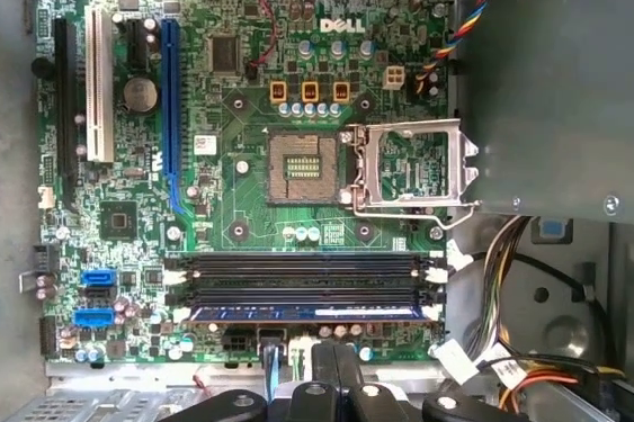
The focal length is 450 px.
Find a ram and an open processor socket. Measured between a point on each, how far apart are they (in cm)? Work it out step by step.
Ram: at (302, 312), depth ≈ 25.3 cm
Open processor socket: at (306, 164), depth ≈ 26.6 cm
Difference across the image ≈ 8.5 cm
Depth difference = 26.6 − 25.3 = 1.3 cm
Total distance = √(difference across the image² + depth difference²) = √(8.5² + 1.3²) = 8.6 cm
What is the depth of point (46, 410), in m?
0.251
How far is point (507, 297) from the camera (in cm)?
28.1
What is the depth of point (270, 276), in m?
0.264
